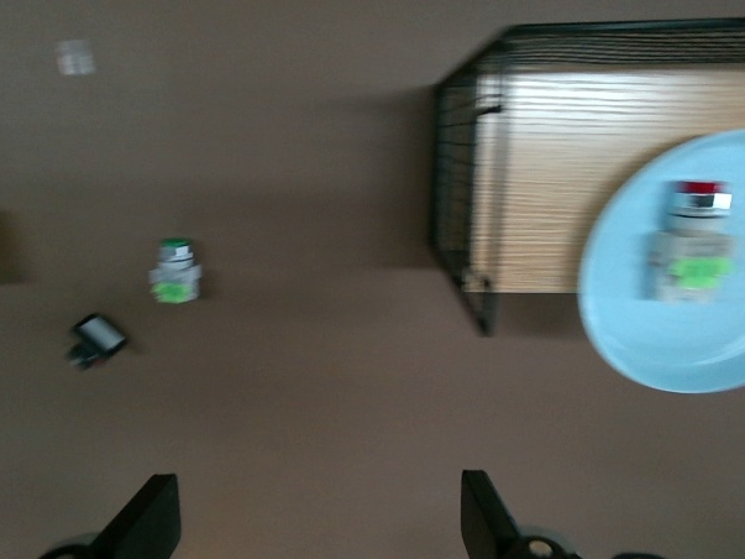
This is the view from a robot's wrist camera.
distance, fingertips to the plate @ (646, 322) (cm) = 30
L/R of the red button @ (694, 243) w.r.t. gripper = right
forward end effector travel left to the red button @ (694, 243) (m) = 0.16
